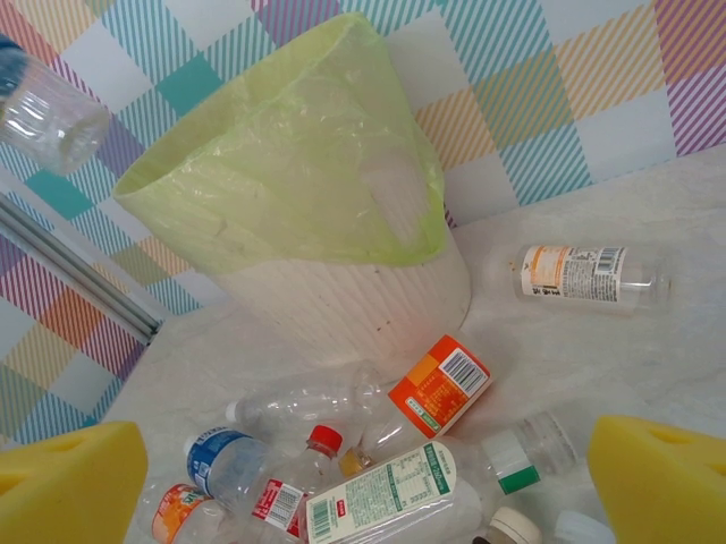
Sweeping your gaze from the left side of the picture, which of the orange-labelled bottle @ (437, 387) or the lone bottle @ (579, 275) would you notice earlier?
The orange-labelled bottle.
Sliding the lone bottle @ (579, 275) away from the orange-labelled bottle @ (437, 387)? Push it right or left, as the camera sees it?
Right.
